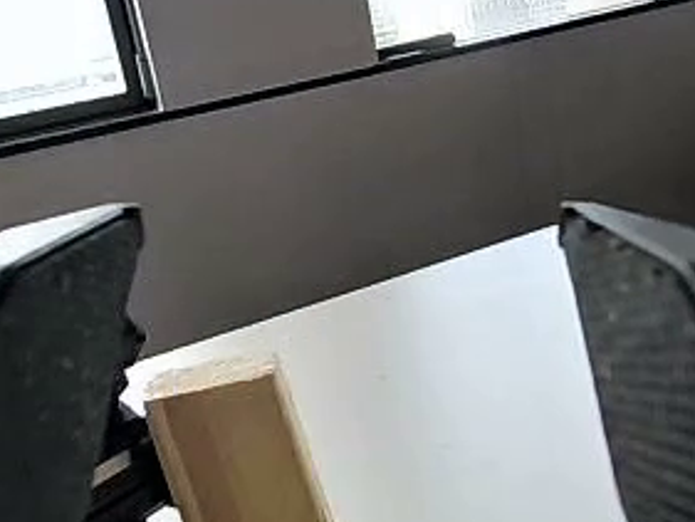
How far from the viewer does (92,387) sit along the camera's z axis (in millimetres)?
92

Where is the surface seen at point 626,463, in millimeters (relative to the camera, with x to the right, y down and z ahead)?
(32, 23, 87)

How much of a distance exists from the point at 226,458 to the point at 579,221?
0.477 ft

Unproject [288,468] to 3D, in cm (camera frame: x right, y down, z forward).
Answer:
(-1.6, 5.7, 21.4)

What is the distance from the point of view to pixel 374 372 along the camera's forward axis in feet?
2.246

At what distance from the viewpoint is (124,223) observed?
3.90 inches

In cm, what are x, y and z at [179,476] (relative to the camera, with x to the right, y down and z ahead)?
(-4.6, 5.8, 21.5)

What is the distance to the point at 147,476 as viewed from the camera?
10.95 inches

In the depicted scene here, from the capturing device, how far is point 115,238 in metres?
0.096

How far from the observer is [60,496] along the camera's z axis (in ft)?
0.279

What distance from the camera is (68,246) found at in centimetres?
8.5

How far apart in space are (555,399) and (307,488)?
408mm

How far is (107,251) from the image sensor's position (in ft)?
0.310

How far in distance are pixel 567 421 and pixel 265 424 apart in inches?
15.42

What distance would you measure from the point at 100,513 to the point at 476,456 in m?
0.323

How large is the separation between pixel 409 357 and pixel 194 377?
19.58 inches

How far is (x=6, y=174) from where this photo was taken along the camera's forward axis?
1245mm

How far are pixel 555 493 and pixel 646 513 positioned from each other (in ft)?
1.403
